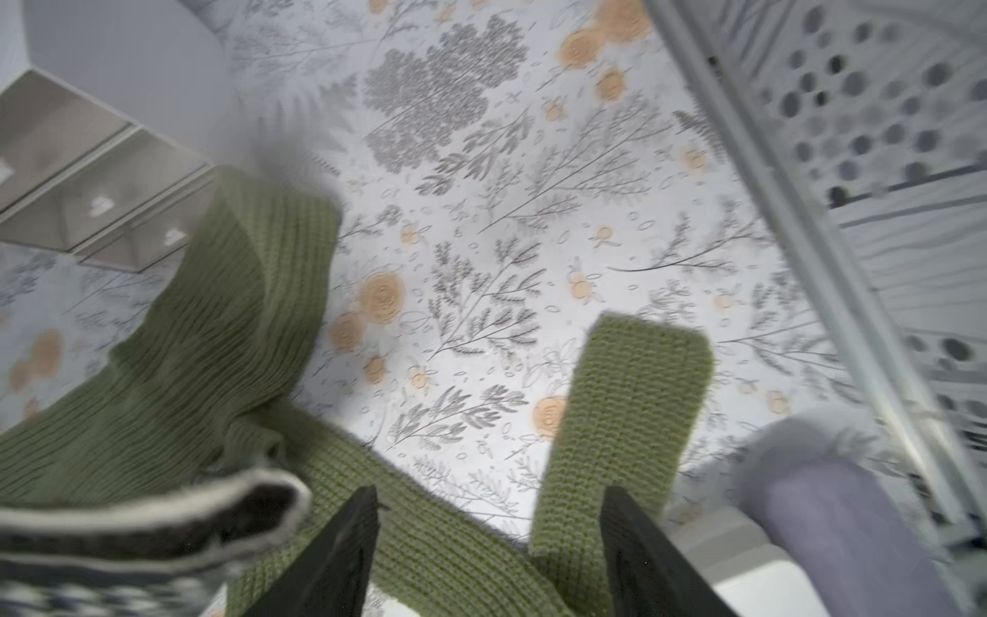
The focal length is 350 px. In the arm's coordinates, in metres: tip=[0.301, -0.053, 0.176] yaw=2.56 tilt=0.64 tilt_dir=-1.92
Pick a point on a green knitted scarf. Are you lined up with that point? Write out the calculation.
Green knitted scarf: at (213, 342)
Where the gripper would land if lowered straight down: (527, 421)
Error right in the picture ≈ -0.278 m
Error up in the picture ≈ 0.055 m
Picture right, in the arm's axes = (cos(yaw), sin(yaw)) = (cos(2.56), sin(2.56)) = (-0.836, 0.549)
Picture up, in the arm's axes = (-sin(yaw), cos(yaw)) = (-0.549, -0.836)
Move = error right * picture right + error up * picture up = -0.278 * (-0.836, 0.549) + 0.055 * (-0.549, -0.836) = (0.202, -0.199) m
Goal = tip + move = (0.301, -0.053) + (0.202, -0.199) = (0.503, -0.252) m
Distance to move = sqrt(0.202^2 + (-0.199)^2) = 0.284 m
Lined up (within 0.02 m)? 0.284 >= 0.02, so no
